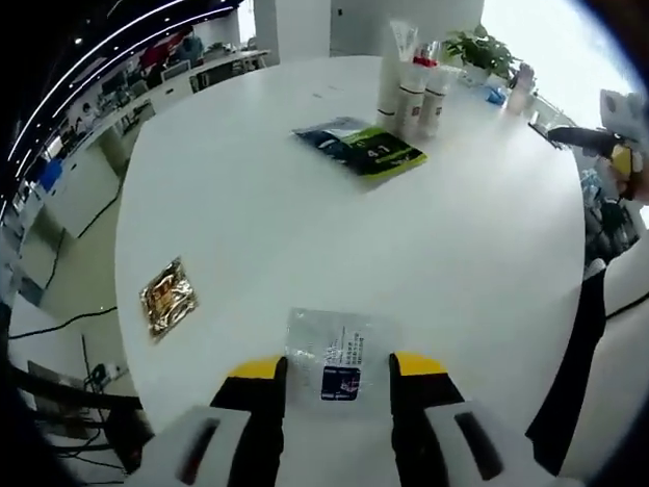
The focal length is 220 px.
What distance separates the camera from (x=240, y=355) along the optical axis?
140 millimetres

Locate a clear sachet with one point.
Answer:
(335, 356)

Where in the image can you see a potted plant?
(479, 50)

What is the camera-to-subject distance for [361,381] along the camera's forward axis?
125 mm

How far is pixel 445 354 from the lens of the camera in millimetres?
133

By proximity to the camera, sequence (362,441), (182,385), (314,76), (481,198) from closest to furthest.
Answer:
(362,441)
(182,385)
(481,198)
(314,76)

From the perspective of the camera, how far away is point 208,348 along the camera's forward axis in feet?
0.467

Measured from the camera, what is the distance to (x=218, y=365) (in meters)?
0.135

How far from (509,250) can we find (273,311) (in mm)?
249

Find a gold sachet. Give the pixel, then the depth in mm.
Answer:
(166,298), 166 mm

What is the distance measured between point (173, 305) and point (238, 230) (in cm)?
9.8

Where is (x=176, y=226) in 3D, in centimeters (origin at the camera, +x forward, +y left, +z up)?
(21.4, 17.3, 2.2)

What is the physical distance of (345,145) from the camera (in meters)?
0.267

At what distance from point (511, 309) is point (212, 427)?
0.774ft

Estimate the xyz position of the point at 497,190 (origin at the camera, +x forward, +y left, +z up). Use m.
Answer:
(0.232, -0.242, 0.079)

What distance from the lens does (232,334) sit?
0.490ft

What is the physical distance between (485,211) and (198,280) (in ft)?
1.040

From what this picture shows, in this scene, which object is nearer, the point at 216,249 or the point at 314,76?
the point at 216,249

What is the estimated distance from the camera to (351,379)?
0.126 m

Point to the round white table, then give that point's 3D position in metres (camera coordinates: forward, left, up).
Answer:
[251, 231], at (0.202, 0.070, 0.012)

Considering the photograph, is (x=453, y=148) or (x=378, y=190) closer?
(x=378, y=190)
